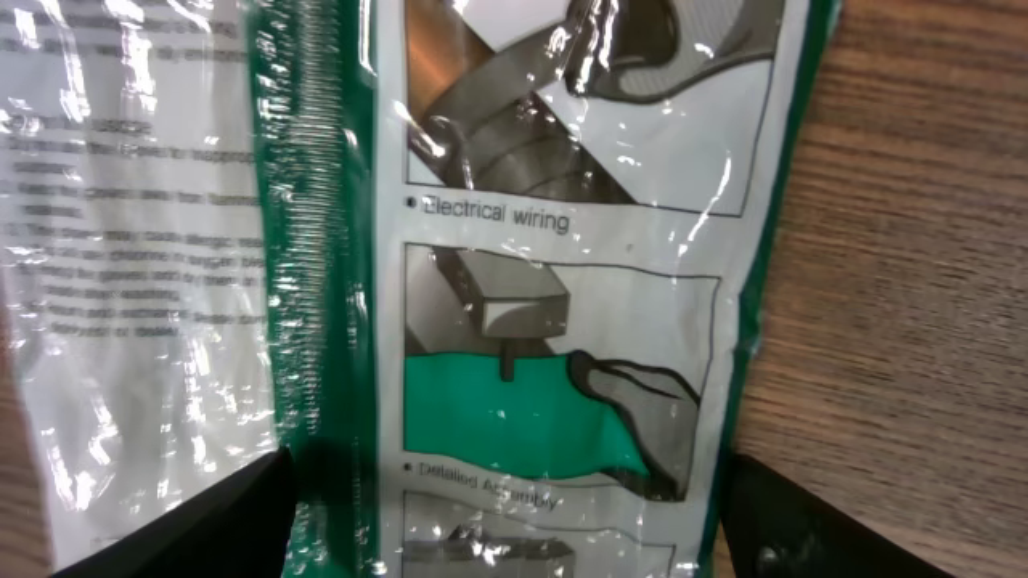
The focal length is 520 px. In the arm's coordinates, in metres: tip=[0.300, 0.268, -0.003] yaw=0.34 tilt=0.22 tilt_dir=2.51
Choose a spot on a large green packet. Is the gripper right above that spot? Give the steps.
Large green packet: pixel (526, 151)
Where the gripper would land: (507, 478)
Gap right in the image: about 0.002 m
Gap up in the image: about 0.058 m
Image right, in the arm's axes = (cos(yaw), sin(yaw)) = (cos(0.34), sin(0.34)) = (0.943, 0.333)
Image up, in the arm's axes = (-sin(yaw), cos(yaw)) = (-0.333, 0.943)
Move = gap right * image right + gap up * image up = 0.002 * (0.943, 0.333) + 0.058 * (-0.333, 0.943) = (-0.017, 0.055) m
Goal = tip + move = (0.300, 0.268) + (-0.017, 0.055) = (0.283, 0.323) m
Distance to move = sqrt((-0.017)^2 + 0.055^2) = 0.058 m
Lined up (within 0.02 m)? 0.058 >= 0.02, so no
